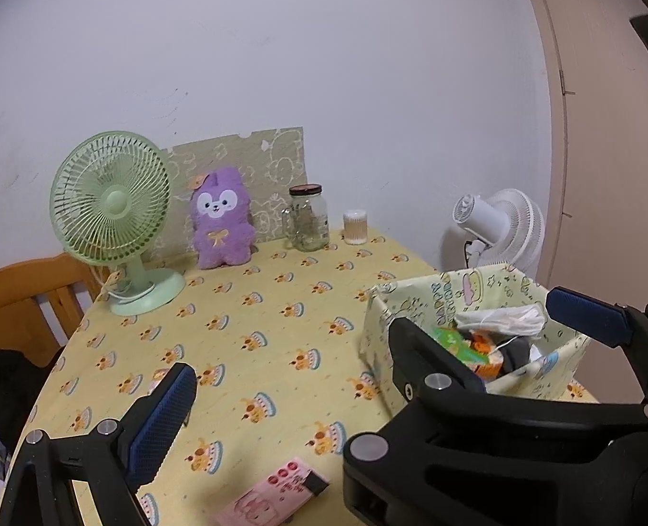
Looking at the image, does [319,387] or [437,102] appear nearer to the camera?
[319,387]

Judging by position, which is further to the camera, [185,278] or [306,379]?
[185,278]

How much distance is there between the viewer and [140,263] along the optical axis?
49.6 centimetres

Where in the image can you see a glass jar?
(307, 218)

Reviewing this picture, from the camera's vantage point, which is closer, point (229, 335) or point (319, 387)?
point (319, 387)

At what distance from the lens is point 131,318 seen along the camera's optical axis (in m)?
0.443

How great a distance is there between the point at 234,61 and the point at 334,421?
73.2cm

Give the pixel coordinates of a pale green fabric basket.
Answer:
(418, 307)

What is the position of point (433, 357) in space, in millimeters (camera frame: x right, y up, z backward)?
(33, -27, -79)

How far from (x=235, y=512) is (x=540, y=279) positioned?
1446mm

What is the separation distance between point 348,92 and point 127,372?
2.490 ft

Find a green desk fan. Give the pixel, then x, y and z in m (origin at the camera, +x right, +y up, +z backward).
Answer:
(113, 209), at (-0.308, 0.086, -0.349)

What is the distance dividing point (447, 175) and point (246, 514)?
0.935m

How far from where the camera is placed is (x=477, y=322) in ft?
0.913

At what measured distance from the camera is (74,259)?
550 mm

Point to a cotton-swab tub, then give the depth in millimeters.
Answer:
(355, 227), 668 millimeters

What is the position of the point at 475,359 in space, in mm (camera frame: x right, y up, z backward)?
(142, -86, -236)

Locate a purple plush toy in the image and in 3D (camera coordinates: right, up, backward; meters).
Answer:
[221, 218], at (-0.213, 0.095, -0.588)

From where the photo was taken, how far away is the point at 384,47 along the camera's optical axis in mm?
634

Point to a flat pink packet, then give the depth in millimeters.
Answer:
(271,500), 171 millimeters

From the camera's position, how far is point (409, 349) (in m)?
0.091

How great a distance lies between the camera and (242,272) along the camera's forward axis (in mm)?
582

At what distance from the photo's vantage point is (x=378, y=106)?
699 millimetres
